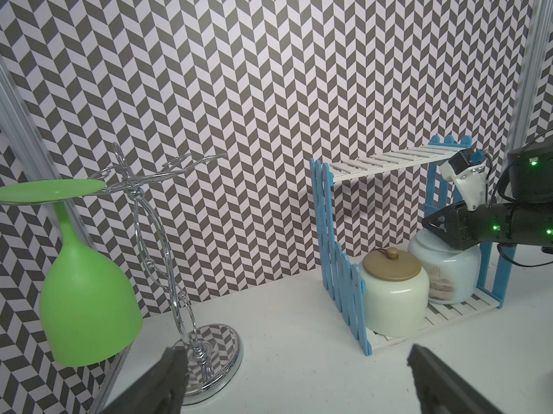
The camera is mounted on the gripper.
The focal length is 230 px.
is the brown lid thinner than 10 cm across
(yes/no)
Yes.
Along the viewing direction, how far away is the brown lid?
40.6 cm.
